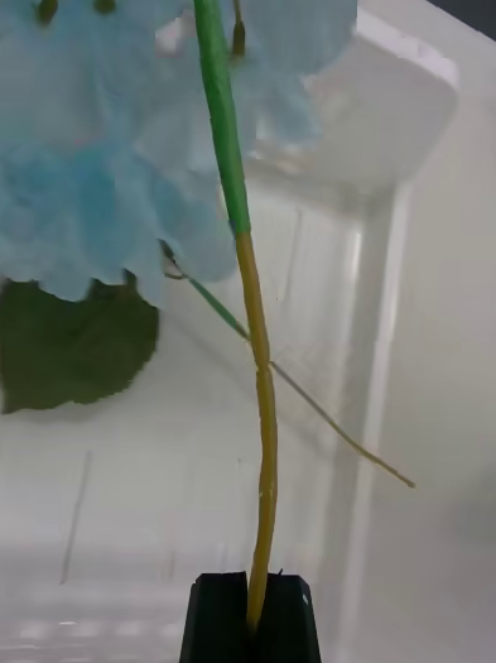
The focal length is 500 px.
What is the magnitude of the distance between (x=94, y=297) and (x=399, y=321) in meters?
0.229

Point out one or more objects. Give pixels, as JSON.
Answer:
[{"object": "blue flower", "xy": [284, 13]}]

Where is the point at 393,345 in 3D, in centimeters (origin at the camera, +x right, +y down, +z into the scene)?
(11.2, 1.1, 38.0)

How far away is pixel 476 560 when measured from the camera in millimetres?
393

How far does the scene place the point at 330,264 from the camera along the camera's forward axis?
35.3cm

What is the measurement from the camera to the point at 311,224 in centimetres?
35.1

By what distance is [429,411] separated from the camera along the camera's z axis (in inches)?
15.23

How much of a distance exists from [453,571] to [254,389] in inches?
9.01

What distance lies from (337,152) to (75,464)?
253 mm

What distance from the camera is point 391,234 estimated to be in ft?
1.141

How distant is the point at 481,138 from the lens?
43.5 cm

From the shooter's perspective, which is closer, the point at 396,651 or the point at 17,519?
the point at 17,519

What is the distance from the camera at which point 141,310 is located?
0.294m

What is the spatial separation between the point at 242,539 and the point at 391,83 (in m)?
0.280

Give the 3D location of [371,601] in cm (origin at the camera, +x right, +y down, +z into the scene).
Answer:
(9.0, 19.7, 35.2)

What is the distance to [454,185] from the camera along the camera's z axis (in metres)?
0.417

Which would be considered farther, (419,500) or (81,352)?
(419,500)
